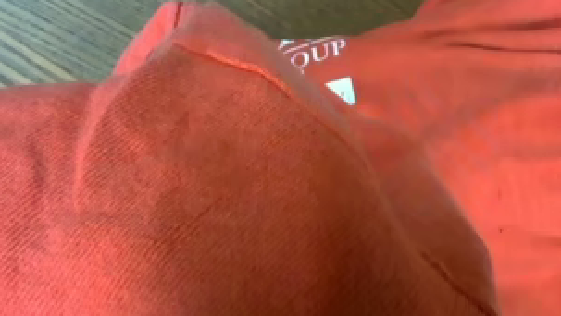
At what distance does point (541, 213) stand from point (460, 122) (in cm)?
7.0

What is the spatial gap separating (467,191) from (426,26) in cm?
8.4

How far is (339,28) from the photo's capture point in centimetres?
27.1

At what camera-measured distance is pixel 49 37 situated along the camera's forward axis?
10.18 inches

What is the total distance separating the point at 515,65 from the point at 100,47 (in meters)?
0.182

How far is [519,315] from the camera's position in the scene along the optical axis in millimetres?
302

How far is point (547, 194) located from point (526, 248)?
30 millimetres

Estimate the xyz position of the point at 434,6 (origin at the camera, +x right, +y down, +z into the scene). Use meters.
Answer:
(0.070, -0.069, 0.270)

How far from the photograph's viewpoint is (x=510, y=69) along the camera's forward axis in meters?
0.273

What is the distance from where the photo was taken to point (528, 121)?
28.6 cm

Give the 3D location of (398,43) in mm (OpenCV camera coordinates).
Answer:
(53, -51, 265)

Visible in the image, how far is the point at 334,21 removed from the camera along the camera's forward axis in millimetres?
270

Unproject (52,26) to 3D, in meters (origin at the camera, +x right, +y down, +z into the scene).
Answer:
(-0.088, -0.051, 0.258)

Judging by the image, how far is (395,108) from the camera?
0.893ft

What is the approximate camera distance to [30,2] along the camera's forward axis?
25.6 cm

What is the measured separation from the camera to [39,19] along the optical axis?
25.7 centimetres
